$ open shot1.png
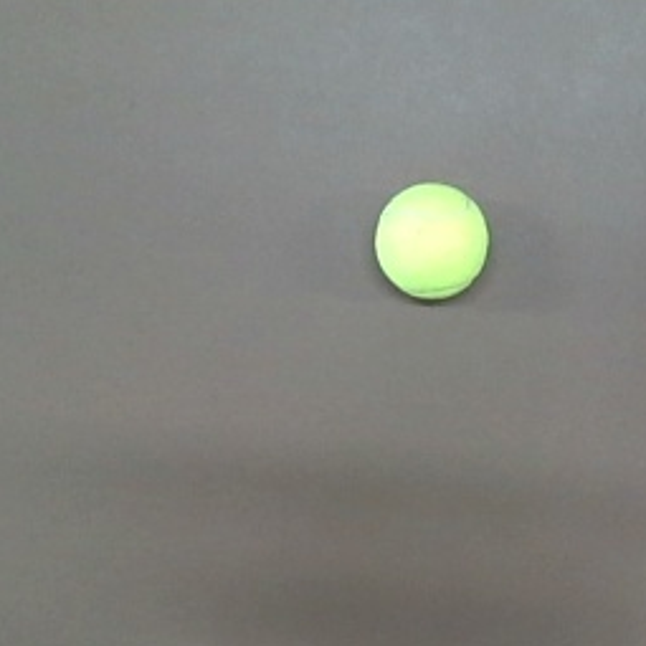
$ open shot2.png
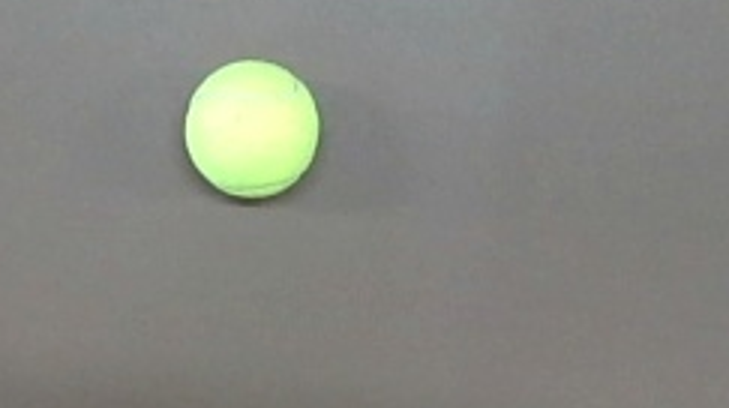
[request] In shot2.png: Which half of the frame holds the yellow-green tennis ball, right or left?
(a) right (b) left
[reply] (b) left
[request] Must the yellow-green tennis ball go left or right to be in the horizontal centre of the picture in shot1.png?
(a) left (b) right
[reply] (a) left
